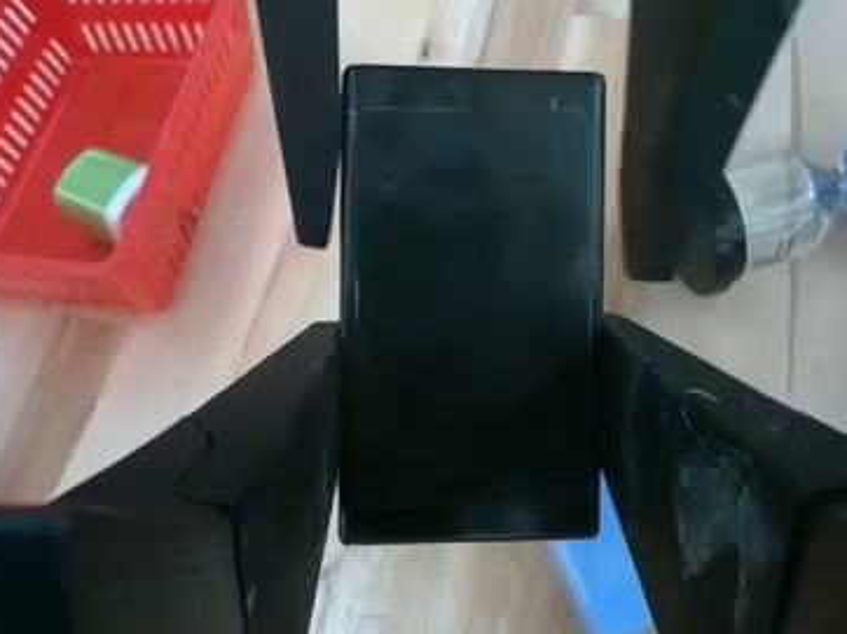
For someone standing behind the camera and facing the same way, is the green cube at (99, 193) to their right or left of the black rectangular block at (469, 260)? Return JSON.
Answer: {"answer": "left"}
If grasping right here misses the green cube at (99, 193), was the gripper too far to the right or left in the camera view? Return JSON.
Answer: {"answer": "right"}
